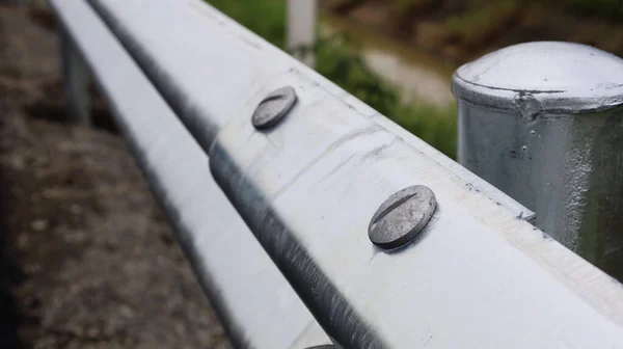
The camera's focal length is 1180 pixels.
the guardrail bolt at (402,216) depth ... 512 millimetres
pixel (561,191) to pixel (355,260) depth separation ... 80 millimetres
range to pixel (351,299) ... 521 millimetres
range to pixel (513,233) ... 491 millimetres
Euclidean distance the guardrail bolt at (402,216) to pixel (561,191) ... 135 millimetres
